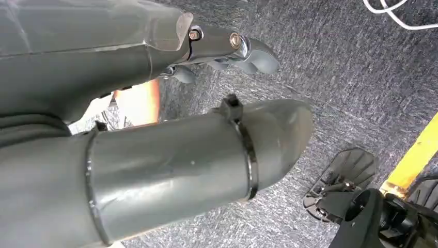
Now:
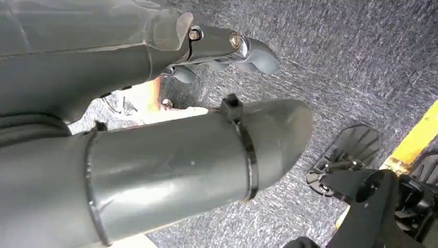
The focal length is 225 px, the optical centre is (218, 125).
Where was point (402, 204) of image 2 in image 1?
[388, 224]
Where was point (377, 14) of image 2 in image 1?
[365, 44]
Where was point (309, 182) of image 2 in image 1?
[306, 206]
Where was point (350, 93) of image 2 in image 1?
[344, 117]
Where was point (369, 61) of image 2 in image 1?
[360, 87]
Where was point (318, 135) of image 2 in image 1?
[314, 157]
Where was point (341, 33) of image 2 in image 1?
[333, 61]
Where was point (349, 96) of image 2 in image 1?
[343, 120]
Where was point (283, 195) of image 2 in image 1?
[281, 219]
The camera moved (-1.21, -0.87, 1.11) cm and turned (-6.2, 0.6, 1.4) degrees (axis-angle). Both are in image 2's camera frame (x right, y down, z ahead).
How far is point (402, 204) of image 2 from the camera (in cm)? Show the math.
In image 1: (388, 224)
Lens distortion: small
Corrected for the turn = (388, 224) rotated by (6.2, -0.6, -1.4) degrees = (380, 192)
Shift in x = 380 - 402 = -22 px
Pixels from centre = 380 - 218 = 162 px
Depth = (focal length × move right - pixels from centre × move ahead) / shift = (225 × (-1.21) - 162 × 1.11) / (-22) = (-272.25 - 179.82) / (-22) = -452.07 / (-22) = 20.5 cm
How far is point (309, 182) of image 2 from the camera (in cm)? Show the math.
In image 1: (306, 206)
Lens distortion: small
Corrected for the turn = (306, 206) rotated by (6.2, -0.6, -1.4) degrees = (302, 177)
Shift in x = 302 - 309 = -7 px, too small to triangulate
Depth by eye ≈ 54.8 cm
